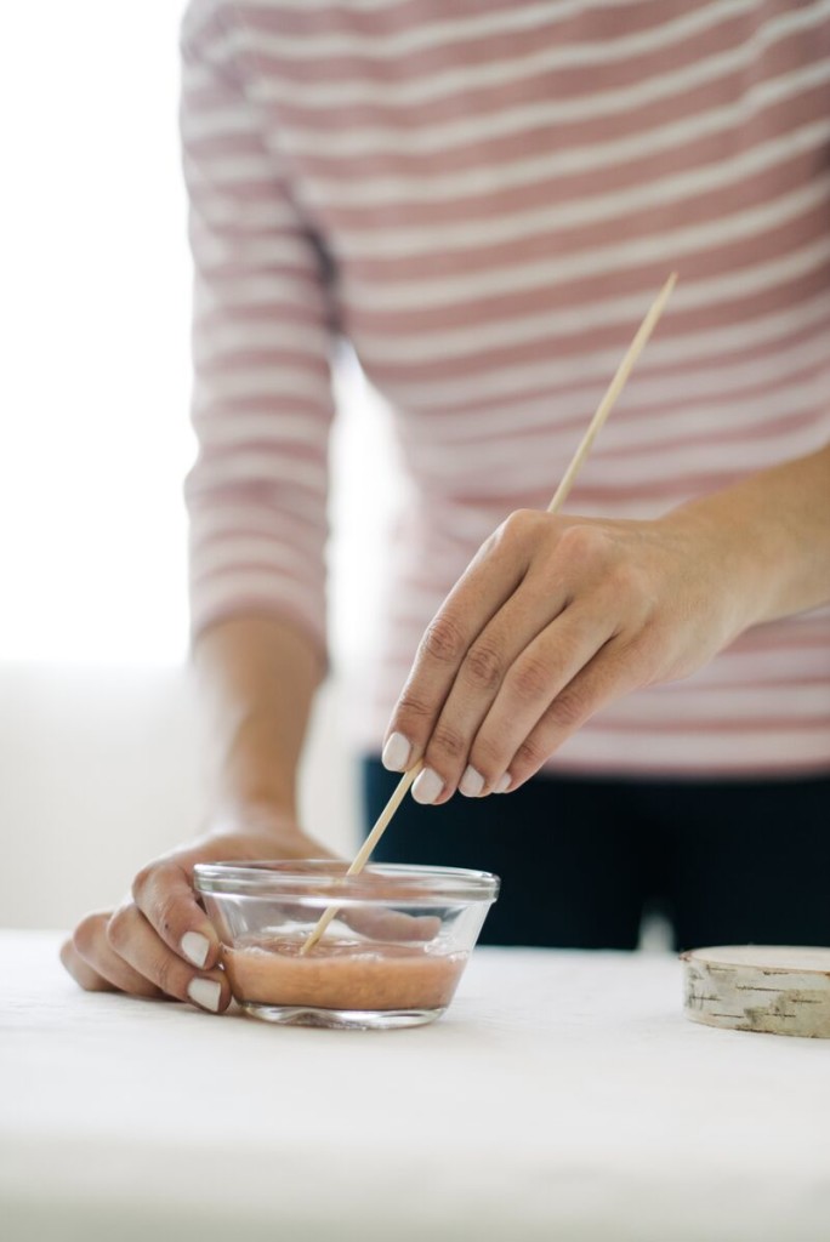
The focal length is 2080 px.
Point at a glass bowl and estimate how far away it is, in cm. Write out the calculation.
Pixel: (354, 950)
Opposite edges: (217, 933), (473, 943)
Size in pixels = sqrt((473 - 217)^2 + (943 - 933)^2) = 256 px
Actual size ≈ 7.9 cm
Distance from the camera = focal length * actual size / size in pixels = 2080 * 7.9 / 256 = 64.2 cm
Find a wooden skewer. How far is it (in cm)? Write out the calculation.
Pixel: (553, 506)
Opposite edges: (305, 952), (672, 272)
Size in pixels = sqrt((672 - 305)^2 + (952 - 272)^2) = 773 px
Actual size ≈ 25.8 cm
Distance from the camera = focal length * actual size / size in pixels = 2080 * 25.8 / 773 = 69.4 cm
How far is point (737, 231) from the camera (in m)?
0.90
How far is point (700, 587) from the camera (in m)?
0.68
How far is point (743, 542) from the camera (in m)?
0.71
